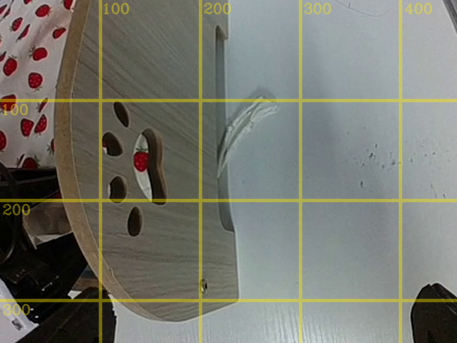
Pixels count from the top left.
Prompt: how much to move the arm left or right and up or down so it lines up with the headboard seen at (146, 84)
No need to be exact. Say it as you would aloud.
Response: left: eight centimetres; up: one centimetre

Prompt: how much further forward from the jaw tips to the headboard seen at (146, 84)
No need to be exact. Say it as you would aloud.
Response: sixteen centimetres

